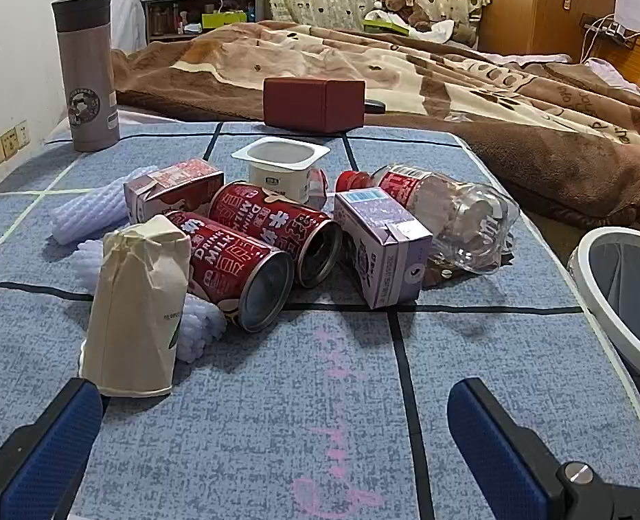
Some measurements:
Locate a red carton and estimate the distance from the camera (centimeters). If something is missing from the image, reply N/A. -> [172, 191], 28.1 centimetres
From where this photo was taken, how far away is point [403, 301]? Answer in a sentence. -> By my estimate, point [403, 301] is 26.7 centimetres from the camera.
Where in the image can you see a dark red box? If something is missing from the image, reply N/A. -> [312, 102]
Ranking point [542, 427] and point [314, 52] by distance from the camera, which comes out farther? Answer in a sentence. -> Measured from the camera, the farther of point [542, 427] and point [314, 52] is point [314, 52].
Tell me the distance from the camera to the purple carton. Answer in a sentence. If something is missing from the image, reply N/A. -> The purple carton sits 23.9 centimetres from the camera.
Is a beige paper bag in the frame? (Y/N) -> Y
